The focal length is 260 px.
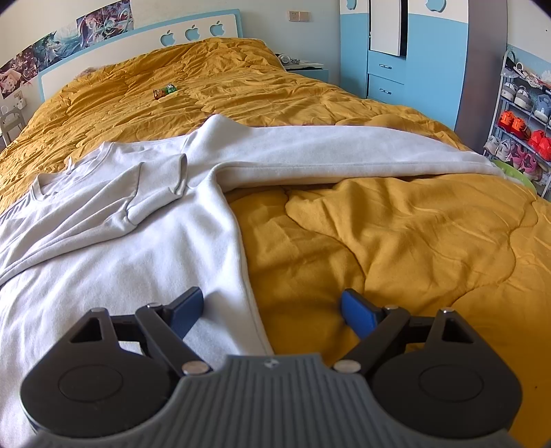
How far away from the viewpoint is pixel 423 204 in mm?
191

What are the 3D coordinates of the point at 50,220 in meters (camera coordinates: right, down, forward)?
(-0.268, -0.015, 0.227)

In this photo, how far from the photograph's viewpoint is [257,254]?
0.536 ft

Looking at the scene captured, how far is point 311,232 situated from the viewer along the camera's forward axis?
179 mm

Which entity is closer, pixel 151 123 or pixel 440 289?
pixel 440 289

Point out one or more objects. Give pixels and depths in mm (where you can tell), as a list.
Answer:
- blue wardrobe [406,59]: 1134 mm
- headboard [138,38]: 1192 mm
- shoe rack [520,114]
- shirt [138,241]: 192 mm
- quilt [413,241]: 160 mm

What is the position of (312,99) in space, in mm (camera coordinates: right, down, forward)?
(95, -310, 540)

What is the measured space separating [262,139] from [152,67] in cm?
133.9

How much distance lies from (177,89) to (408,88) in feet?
4.34

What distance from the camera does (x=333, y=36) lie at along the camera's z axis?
5.381 ft

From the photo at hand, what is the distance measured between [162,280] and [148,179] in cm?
15.7

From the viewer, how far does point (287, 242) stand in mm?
170

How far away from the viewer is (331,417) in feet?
0.13

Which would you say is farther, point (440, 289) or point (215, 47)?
point (215, 47)

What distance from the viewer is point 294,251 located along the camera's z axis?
163 mm

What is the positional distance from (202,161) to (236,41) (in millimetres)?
1498

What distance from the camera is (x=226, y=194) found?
0.22 metres

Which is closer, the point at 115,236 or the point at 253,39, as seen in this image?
the point at 115,236
